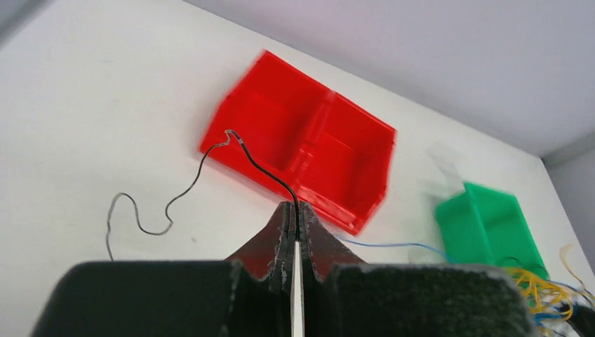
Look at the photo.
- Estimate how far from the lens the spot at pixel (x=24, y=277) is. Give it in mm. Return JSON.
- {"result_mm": 274}
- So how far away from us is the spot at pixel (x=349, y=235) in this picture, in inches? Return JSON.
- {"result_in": 17.3}
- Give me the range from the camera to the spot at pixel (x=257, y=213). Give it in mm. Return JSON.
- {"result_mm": 399}
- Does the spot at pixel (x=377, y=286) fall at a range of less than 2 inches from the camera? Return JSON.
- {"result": true}
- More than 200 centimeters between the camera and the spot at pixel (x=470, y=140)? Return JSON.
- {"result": false}
